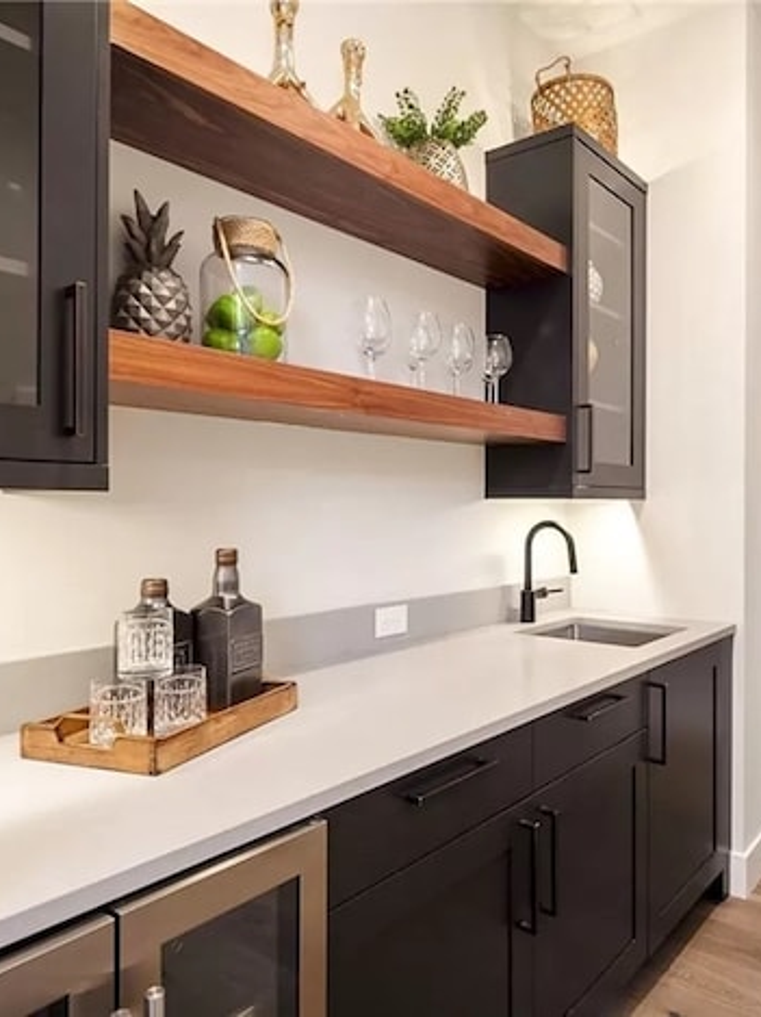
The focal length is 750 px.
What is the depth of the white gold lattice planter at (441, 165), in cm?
198.9
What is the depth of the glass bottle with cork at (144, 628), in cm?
129.2
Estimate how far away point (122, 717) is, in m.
1.181
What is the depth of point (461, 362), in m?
2.127
